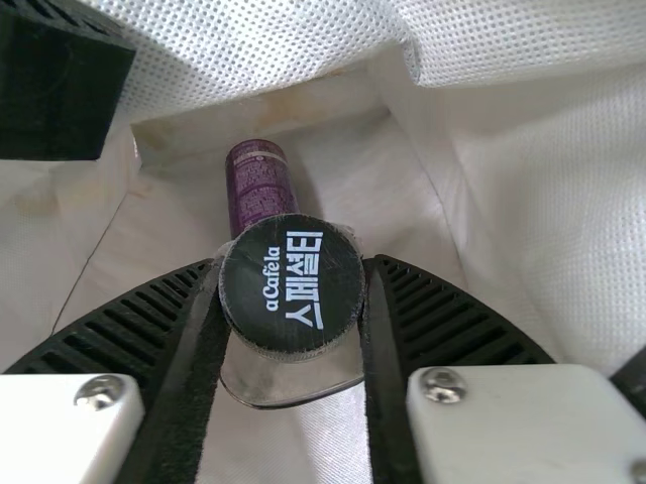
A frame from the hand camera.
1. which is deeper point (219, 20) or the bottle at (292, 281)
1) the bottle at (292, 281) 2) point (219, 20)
1
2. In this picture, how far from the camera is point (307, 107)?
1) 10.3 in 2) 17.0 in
2
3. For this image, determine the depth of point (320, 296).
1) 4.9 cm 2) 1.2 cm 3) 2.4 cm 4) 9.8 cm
4
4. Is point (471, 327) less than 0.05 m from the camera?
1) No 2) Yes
1
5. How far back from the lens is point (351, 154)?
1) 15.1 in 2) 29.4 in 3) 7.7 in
1
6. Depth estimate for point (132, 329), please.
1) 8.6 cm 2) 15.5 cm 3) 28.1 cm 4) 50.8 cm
1
